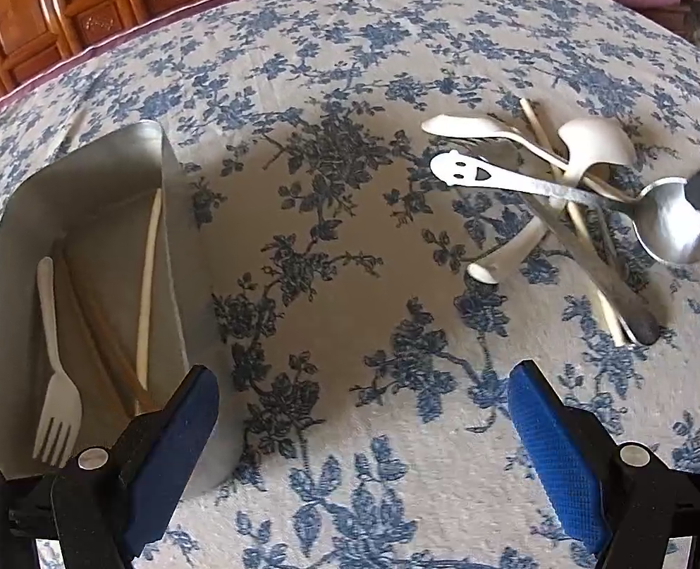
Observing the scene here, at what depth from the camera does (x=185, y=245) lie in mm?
193

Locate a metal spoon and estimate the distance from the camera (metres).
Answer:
(676, 226), 0.169 metres

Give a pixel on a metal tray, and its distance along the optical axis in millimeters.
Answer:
(133, 170), 253 millimeters

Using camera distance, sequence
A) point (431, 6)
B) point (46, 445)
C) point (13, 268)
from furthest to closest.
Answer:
point (431, 6) → point (13, 268) → point (46, 445)

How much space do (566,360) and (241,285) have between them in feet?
0.525

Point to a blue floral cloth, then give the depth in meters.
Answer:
(366, 515), 0.147 meters

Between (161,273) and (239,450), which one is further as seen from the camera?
(161,273)

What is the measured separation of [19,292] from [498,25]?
0.476 metres

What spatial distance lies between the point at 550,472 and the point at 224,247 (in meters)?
0.200

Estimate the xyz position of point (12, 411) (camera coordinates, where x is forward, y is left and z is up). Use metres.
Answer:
(0.160, 0.167, -0.066)

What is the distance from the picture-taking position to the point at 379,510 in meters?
0.147

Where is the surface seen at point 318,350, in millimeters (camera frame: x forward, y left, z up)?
(191, 14, -29)

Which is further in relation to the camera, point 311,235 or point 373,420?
point 311,235

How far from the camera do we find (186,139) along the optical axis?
30.9 centimetres

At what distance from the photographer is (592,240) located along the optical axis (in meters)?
0.202

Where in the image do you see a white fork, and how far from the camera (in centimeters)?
(56, 395), 17.0 centimeters

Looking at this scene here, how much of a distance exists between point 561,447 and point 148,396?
0.581 ft

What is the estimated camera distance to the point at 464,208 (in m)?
0.228

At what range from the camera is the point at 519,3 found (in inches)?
16.07

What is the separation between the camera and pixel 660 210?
0.175 meters

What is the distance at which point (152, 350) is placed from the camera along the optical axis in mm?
201
